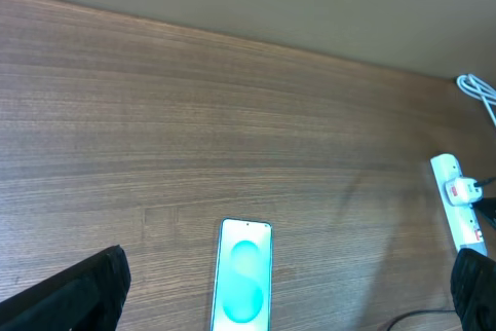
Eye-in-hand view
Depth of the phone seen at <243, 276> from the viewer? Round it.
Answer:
~0.41 m
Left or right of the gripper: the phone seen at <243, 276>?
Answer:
left
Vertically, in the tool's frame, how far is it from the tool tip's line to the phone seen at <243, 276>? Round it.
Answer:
down by 0.25 m
